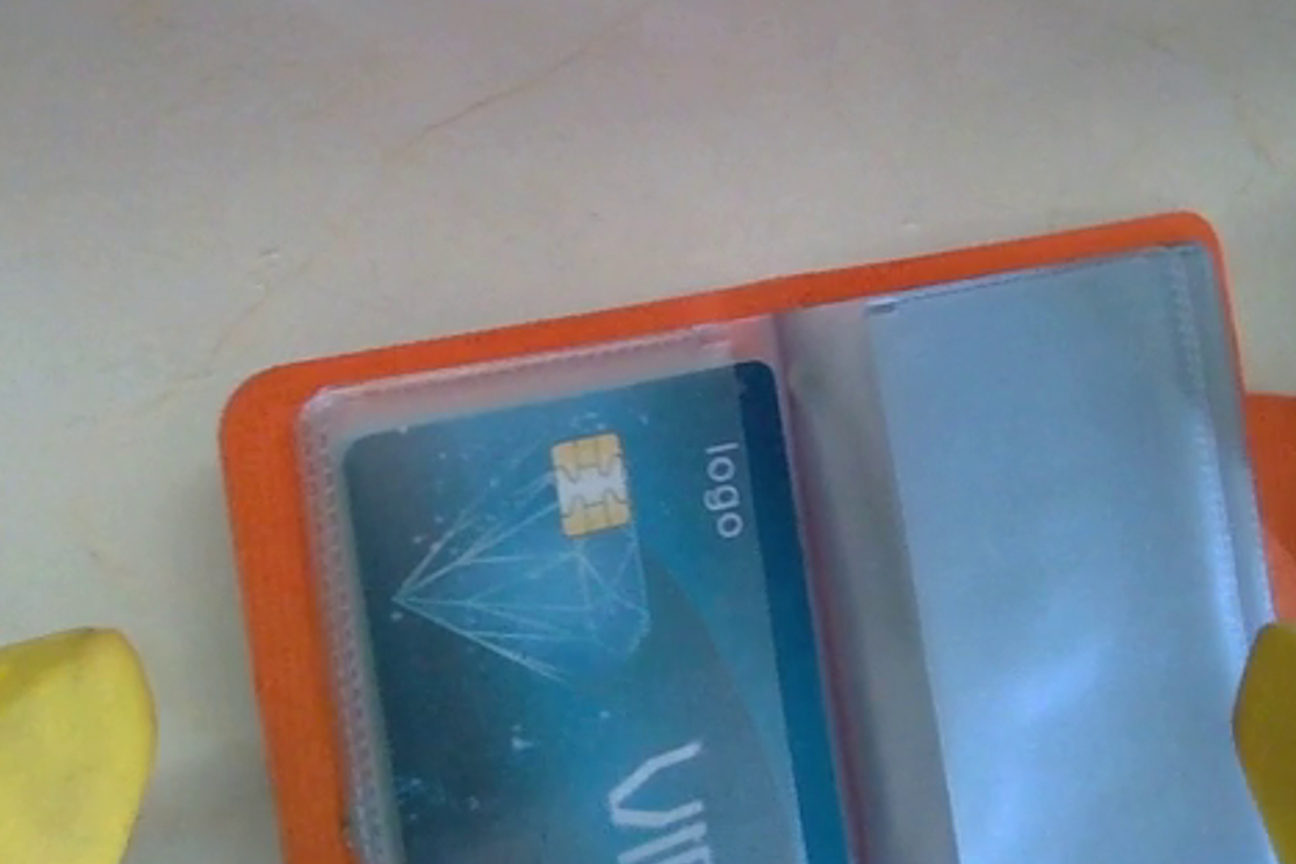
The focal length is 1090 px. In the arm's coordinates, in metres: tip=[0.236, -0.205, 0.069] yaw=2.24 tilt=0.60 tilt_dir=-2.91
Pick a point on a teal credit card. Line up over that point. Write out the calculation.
Teal credit card: at (574, 666)
Spot straight below the gripper: (638, 633)
Error right in the picture ≈ -0.006 m
Error up in the picture ≈ -0.003 m
Picture right, in the arm's axes = (cos(yaw), sin(yaw)) = (cos(2.24), sin(2.24)) = (-0.620, 0.784)
Picture up, in the arm's axes = (-sin(yaw), cos(yaw)) = (-0.784, -0.620)
Move = error right * picture right + error up * picture up = -0.006 * (-0.620, 0.784) + (-0.003) * (-0.784, -0.620) = (0.006, -0.003) m
Target = tip + move = (0.236, -0.205) + (0.006, -0.003) = (0.242, -0.208) m
Distance to move = sqrt(0.006^2 + (-0.003)^2) = 0.007 m
Lined up before moving (within 0.02 m)? 0.007 < 0.02, so yes
